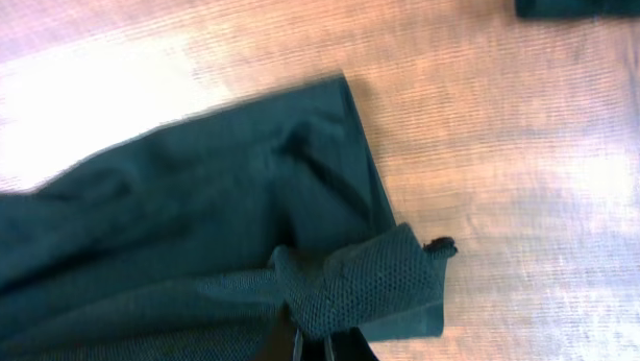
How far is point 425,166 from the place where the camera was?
170 millimetres

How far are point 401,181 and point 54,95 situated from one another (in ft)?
0.716

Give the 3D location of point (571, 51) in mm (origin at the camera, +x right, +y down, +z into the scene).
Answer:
(118, -60, 157)

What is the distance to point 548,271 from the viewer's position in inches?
6.31

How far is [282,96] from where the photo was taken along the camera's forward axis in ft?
0.578

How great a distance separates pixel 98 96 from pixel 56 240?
8.9 cm

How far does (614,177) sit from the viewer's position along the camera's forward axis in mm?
155

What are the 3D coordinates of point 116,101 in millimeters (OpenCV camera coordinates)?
(-123, -47, 201)

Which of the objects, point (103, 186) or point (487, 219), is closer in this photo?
point (487, 219)

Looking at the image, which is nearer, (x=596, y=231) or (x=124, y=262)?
(x=596, y=231)

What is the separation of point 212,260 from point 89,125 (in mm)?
115

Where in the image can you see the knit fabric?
(374, 280)

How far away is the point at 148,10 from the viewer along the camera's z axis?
0.646 ft

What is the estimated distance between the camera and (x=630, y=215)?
15.4 centimetres

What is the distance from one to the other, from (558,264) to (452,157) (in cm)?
7.0

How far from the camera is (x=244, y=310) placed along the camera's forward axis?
7.00 inches

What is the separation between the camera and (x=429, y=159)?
6.67 inches
